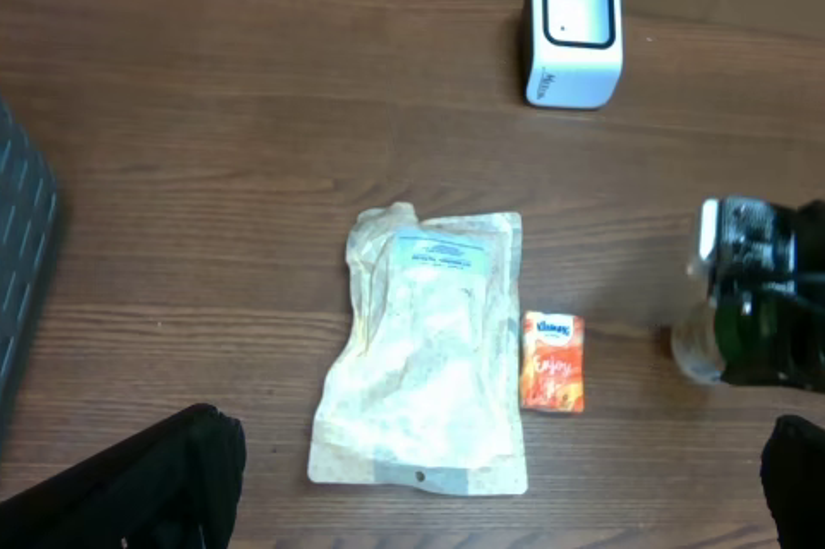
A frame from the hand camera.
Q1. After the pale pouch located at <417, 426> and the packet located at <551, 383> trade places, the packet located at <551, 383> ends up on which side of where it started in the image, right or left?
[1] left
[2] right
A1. [1]

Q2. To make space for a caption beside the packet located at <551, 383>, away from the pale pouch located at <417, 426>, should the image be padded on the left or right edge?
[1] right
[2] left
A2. [1]

